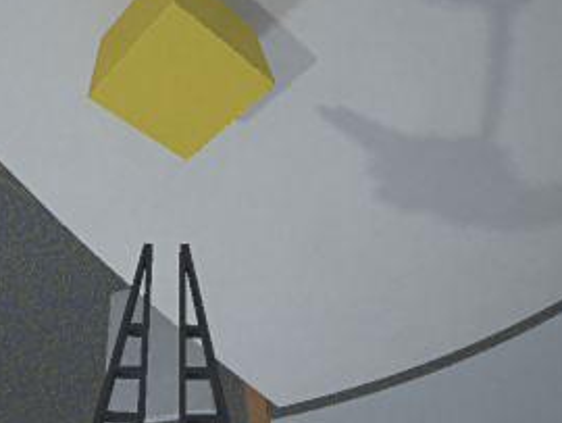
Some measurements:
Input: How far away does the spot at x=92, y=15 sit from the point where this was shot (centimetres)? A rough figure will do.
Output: 21 cm.
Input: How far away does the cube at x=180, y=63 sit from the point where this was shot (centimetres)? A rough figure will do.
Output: 18 cm.
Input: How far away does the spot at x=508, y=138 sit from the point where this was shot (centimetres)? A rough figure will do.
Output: 37 cm.
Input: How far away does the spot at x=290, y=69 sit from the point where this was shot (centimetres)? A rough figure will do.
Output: 27 cm.
